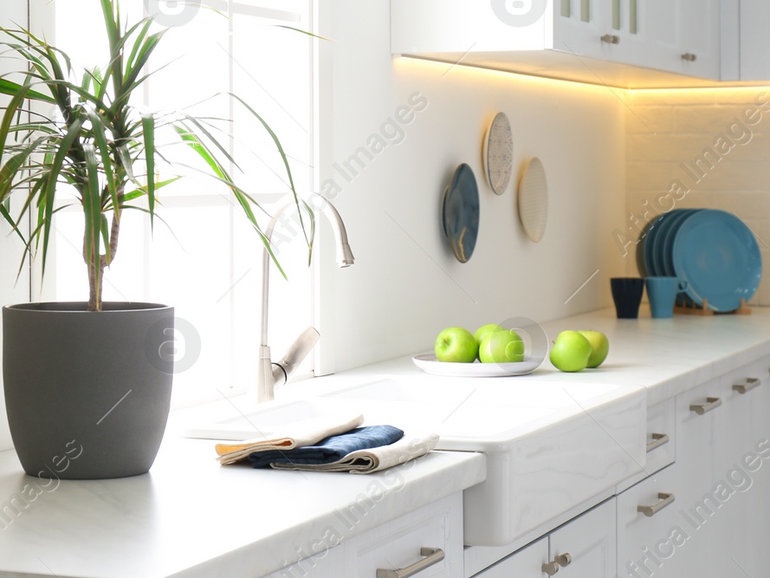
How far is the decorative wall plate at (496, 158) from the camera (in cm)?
346.9
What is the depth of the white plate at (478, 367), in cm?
274.4
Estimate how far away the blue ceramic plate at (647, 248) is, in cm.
422.3
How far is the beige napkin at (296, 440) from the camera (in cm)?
181.7
